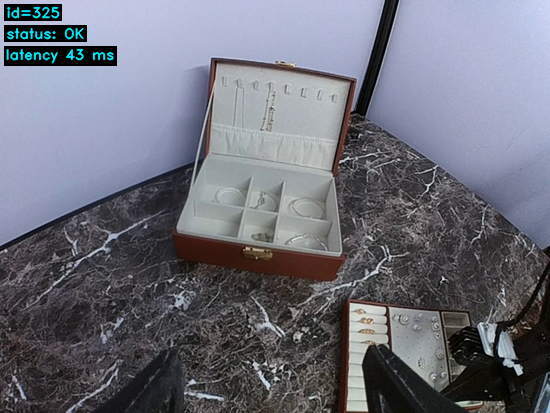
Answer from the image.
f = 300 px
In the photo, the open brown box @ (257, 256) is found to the left of the gripper.
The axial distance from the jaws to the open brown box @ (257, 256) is 25.9 centimetres.
